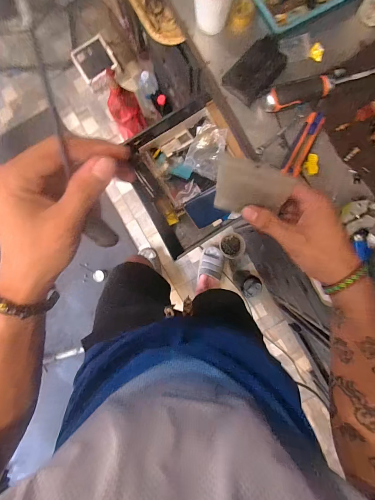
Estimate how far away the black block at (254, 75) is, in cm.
49.3
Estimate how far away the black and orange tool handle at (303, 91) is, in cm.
49.3
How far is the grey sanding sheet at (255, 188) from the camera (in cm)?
31.3
